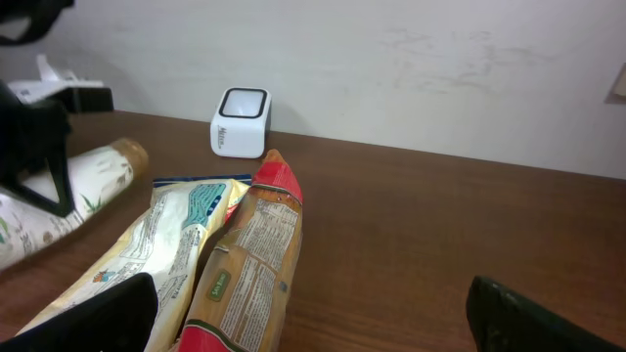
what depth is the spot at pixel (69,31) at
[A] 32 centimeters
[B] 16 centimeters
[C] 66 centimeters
C
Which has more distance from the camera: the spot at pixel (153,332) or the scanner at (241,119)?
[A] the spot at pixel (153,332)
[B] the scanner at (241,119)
B
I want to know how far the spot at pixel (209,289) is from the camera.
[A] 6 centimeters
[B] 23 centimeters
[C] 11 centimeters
B
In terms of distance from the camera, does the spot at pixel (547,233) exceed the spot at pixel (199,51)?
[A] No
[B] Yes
A
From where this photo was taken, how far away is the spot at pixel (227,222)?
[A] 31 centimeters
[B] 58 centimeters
A
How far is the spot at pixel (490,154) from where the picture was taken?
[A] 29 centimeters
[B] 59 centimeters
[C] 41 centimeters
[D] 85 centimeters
B
